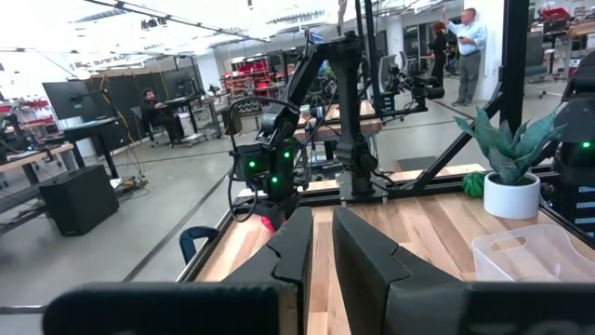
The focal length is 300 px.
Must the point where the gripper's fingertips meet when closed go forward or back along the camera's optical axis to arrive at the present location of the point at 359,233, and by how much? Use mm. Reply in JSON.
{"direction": "back", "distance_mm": 26}

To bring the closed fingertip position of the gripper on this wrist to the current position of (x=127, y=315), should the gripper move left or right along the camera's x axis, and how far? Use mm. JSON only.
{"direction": "left", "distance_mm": 31}

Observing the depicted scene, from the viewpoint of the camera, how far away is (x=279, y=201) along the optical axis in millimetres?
649

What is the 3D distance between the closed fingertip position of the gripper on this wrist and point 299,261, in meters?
0.044

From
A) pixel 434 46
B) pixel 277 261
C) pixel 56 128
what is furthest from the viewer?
pixel 434 46

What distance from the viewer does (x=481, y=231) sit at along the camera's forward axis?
0.597 m

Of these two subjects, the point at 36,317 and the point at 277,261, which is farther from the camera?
the point at 36,317

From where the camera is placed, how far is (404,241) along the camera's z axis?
609 mm

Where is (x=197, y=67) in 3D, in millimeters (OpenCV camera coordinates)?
(-1736, -1750, 5097)

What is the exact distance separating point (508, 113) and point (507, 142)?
13.0cm

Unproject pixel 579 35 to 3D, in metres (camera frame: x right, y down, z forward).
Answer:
(4.143, -1.992, 4.420)

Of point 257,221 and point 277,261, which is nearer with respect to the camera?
point 277,261

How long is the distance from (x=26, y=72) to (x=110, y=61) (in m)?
1.077

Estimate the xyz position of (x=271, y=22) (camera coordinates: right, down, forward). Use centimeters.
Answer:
(-46.6, -239.9, 487.3)

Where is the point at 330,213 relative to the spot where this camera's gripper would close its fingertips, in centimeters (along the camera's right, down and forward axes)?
(6.9, 9.1, 66.4)

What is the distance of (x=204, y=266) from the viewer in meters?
0.643

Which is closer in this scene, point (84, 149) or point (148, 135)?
point (84, 149)

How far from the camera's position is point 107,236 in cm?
280.5

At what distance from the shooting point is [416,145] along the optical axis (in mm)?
3423

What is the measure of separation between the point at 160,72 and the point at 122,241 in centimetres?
333.1

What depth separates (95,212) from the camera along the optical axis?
9.987 ft

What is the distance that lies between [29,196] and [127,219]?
2.774ft

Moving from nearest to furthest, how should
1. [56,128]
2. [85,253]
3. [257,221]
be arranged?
[257,221]
[85,253]
[56,128]

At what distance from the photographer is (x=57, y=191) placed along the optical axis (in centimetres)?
275.6

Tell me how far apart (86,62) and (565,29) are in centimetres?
739.2

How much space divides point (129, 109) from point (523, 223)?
5386mm

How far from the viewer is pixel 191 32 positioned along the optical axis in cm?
486.2
